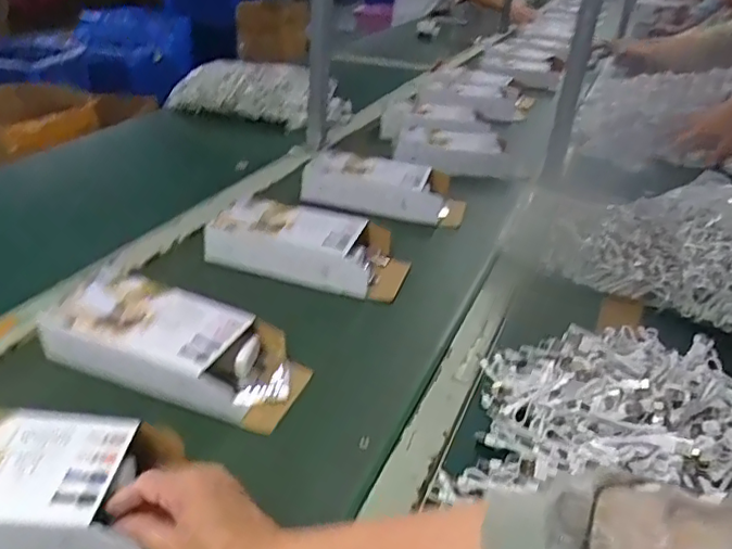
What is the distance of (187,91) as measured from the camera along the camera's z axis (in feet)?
4.335

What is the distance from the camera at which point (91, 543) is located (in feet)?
1.361

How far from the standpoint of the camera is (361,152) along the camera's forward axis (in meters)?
1.195

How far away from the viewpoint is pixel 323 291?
76.4 centimetres

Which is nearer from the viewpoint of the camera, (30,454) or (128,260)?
(30,454)

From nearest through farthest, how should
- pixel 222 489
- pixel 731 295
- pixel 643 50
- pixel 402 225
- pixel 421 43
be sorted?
pixel 222 489 → pixel 731 295 → pixel 402 225 → pixel 643 50 → pixel 421 43

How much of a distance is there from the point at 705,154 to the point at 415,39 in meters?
1.394

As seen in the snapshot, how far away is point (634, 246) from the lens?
74.5cm

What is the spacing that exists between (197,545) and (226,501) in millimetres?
31

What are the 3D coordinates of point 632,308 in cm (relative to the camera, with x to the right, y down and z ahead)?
(33.5, 4.3, 77.7)

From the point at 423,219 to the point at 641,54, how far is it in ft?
3.667

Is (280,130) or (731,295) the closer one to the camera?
(731,295)

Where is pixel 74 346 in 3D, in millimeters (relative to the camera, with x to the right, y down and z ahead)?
(-280, 69, 594)

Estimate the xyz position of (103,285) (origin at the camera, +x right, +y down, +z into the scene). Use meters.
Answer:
(-0.275, 0.012, 0.648)

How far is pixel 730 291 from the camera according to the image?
0.710 meters

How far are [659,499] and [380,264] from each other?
55.5 cm

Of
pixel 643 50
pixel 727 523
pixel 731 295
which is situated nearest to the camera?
pixel 727 523

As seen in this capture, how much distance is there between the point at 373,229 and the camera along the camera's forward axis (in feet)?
2.622

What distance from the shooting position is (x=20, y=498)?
423mm

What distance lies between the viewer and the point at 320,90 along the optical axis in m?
1.110

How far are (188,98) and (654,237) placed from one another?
3.228ft

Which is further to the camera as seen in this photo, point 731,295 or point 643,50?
point 643,50

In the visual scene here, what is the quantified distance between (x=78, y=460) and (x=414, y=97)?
1087 mm
